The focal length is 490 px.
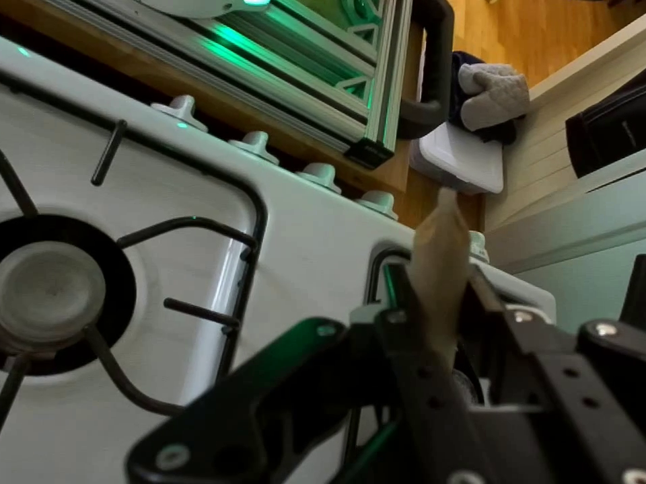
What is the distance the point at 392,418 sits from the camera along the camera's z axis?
0.09 metres

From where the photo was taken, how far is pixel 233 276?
362 mm

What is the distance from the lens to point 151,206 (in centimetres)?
35.1

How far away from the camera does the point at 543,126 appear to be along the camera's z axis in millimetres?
1745

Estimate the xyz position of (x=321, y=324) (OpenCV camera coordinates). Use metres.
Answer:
(0.000, 0.020, 0.121)

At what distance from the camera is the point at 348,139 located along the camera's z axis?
1.570 ft

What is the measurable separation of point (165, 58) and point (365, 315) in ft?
1.18

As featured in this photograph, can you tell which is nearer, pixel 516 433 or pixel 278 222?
pixel 516 433

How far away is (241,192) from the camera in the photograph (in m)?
0.38

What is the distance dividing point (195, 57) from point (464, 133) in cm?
151.2

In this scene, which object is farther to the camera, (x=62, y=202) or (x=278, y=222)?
(x=278, y=222)

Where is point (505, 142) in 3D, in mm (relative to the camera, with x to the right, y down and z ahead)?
(687, -375, 1846)

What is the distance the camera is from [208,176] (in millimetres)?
372

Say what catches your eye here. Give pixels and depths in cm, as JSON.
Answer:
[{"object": "burner", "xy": [48, 289], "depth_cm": 29.6}, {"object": "white box", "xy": [460, 155], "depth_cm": 173.0}, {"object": "black bag", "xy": [638, 115], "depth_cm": 132.1}, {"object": "quilted mitt", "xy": [496, 97], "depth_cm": 168.0}]

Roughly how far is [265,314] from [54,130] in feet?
0.61

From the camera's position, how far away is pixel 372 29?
526 mm

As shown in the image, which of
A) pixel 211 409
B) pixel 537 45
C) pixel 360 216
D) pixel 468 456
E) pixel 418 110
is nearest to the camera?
pixel 468 456

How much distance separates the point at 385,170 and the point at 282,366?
43.2 centimetres
